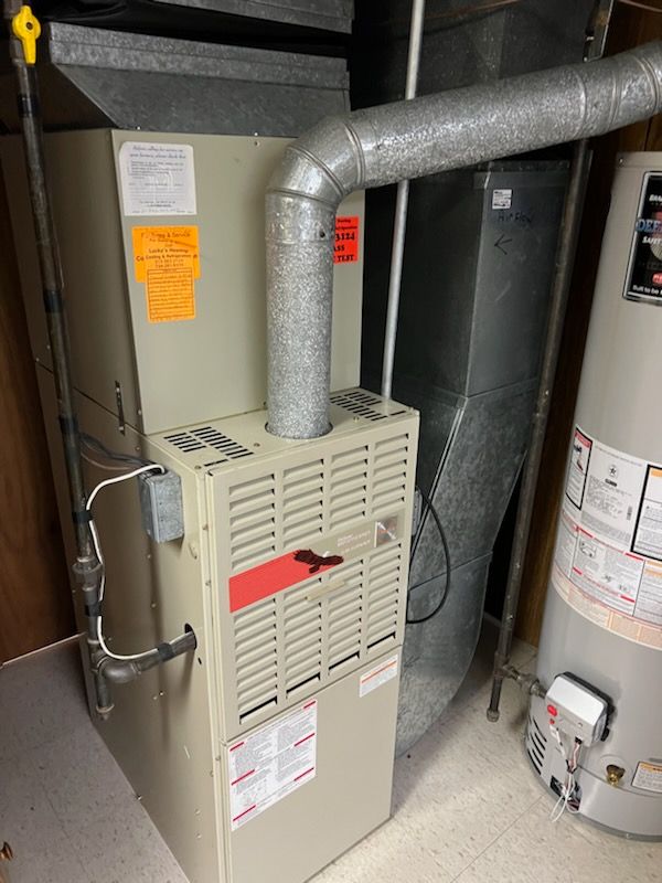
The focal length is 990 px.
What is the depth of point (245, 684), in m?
1.610
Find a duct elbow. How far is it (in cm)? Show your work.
Location: (321, 165)
Edges: (267, 198), (358, 137)
Apparent size = sqrt((358 - 267)^2 + (198 - 137)^2) = 110 px
Real size ≈ 16.0 cm
Depth = focal length * real size / apparent size = 990 * 16.0 / 110 = 144.0 cm
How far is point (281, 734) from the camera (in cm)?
170.3
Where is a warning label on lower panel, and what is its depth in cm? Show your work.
Location: (271, 764)
Edges: (230, 817), (316, 700)
Apparent size = sqrt((316 - 230)^2 + (817 - 700)^2) = 145 px
Real size ≈ 25.0 cm
Depth = focal length * real size / apparent size = 990 * 25.0 / 145 = 170.7 cm
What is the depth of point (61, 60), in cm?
139.2
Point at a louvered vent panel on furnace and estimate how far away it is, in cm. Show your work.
Location: (324, 599)
Edges: (252, 725), (364, 423)
Apparent size = sqrt((364 - 252)^2 + (725 - 423)^2) = 322 px
Real size ≈ 53.1 cm
Depth = focal length * real size / apparent size = 990 * 53.1 / 322 = 163.3 cm
